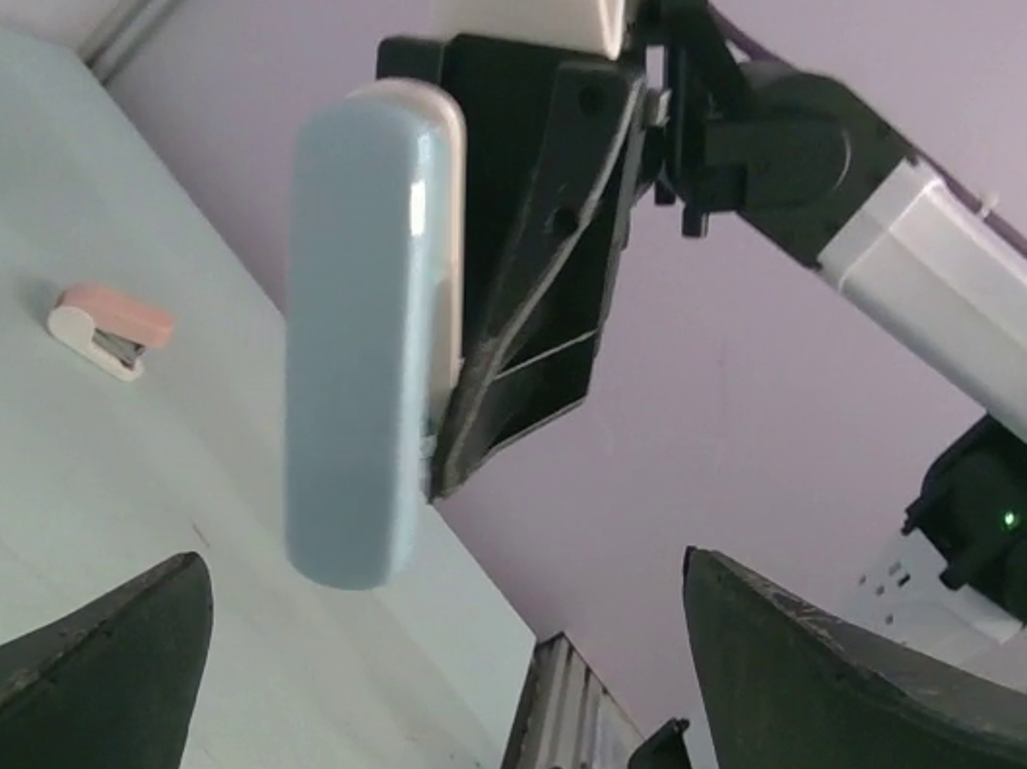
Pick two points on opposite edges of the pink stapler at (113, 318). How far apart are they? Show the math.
Real size ~ 4.5 cm
Edges: (89, 358), (128, 295)
Size in the image = sqrt((128 - 89)**2 + (358 - 295)**2) = 74 px
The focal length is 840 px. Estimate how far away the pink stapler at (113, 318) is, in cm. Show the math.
Depth = focal length * real size / size in the image = 840 * 4.5 / 74 = 51.1 cm
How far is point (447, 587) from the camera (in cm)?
72.9
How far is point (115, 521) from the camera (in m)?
0.447
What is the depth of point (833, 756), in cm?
9.0
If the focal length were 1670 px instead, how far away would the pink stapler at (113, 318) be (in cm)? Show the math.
Depth = focal length * real size / size in the image = 1670 * 4.5 / 74 = 101.6 cm
